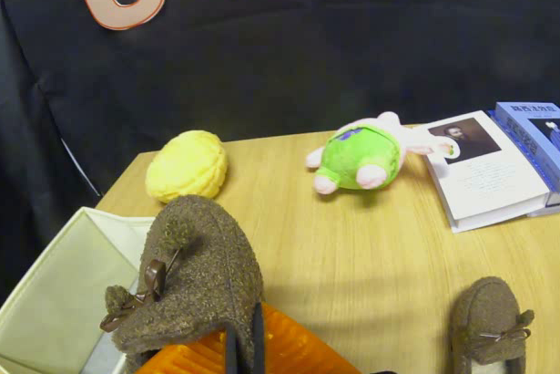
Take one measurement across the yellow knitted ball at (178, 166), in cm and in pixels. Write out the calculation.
Actual size ≈ 15.3 cm
Opposite edges: (146, 171), (227, 161)
Size in pixels = √((227 − 146)² + (171 − 161)²) = 82 px
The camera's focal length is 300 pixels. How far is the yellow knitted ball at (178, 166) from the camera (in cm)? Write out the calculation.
Distance from the camera = focal length × actual size ÷ size in pixels = 300 × 15.3 ÷ 82 = 56.0 cm
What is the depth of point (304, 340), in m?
0.10
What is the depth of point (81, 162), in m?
1.04
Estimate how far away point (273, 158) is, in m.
0.63
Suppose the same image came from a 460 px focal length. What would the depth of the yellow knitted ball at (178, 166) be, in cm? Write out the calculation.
Distance from the camera = focal length × actual size ÷ size in pixels = 460 × 15.3 ÷ 82 = 85.8 cm
